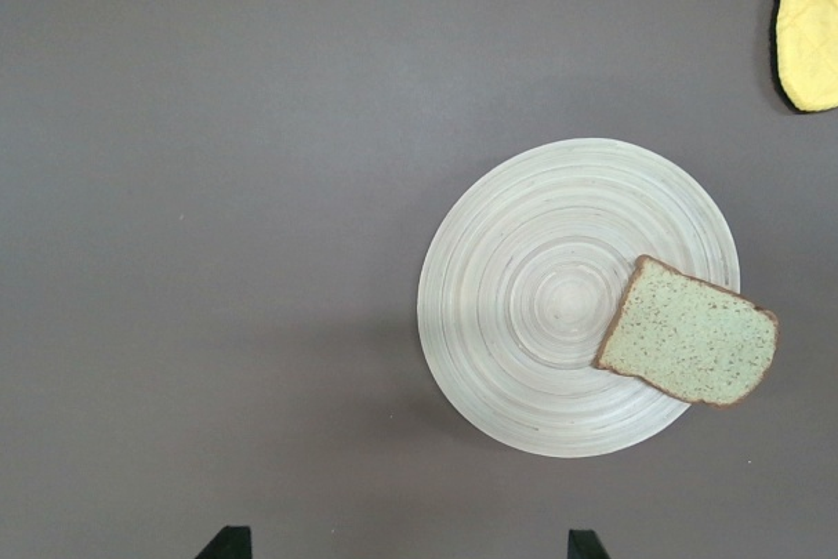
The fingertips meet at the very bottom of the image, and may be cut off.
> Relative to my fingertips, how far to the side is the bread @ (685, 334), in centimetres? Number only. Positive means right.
22.9
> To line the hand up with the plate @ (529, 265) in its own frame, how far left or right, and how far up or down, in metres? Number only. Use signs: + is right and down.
0.089, -0.100
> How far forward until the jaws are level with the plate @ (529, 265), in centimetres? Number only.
35.8
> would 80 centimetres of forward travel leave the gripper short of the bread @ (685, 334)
no
